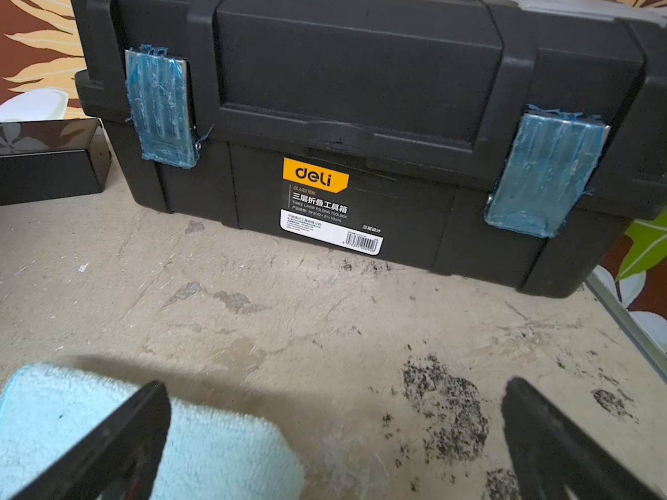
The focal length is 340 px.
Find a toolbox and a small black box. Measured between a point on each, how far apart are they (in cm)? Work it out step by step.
Toolbox: pixel (459, 128), depth ≈ 20.8 cm
Small black box: pixel (18, 162), depth ≈ 29.5 cm
Offset in the image plane ≈ 35.4 cm
Depth offset = 29.5 - 20.8 = 8.7 cm
Distance = sqrt(offset in the image plane^2 + depth offset^2) = sqrt(35.4^2 + 8.7^2) = 36.5 cm
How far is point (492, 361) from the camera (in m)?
0.229
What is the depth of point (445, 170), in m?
0.216
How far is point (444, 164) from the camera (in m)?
0.214
